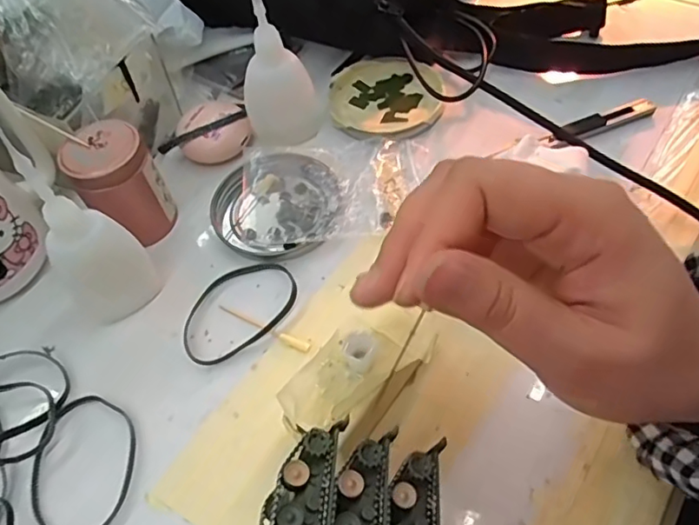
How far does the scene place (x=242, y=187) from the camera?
0.35m

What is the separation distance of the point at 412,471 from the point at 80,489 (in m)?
0.17

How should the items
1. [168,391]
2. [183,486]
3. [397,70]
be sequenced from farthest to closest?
1. [397,70]
2. [168,391]
3. [183,486]

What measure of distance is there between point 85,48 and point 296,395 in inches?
10.51

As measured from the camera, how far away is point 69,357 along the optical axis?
30.9 centimetres

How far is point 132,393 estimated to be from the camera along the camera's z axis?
0.964 ft

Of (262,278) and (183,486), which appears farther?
(262,278)

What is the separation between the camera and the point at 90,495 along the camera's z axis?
0.876 ft

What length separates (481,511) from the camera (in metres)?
0.25

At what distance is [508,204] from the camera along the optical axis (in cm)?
16.3

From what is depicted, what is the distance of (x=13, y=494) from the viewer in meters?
0.27

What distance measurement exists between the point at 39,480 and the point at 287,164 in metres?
0.22

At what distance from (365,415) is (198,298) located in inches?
5.18

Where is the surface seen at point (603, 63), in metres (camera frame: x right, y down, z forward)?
(0.177, -0.138, 0.395)

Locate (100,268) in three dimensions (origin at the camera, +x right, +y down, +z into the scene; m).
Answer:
(-0.128, 0.003, 0.292)

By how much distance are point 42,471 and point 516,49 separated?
15.03 inches

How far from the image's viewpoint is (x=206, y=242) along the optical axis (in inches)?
13.61

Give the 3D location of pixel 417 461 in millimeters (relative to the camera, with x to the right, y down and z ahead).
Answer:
(22, 65, 186)

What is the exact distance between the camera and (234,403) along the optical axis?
0.942 feet

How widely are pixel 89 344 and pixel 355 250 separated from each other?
0.513 ft

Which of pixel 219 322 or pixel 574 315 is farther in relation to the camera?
pixel 219 322

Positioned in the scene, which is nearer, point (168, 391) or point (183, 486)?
point (183, 486)

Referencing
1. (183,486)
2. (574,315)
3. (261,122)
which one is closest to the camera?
(574,315)
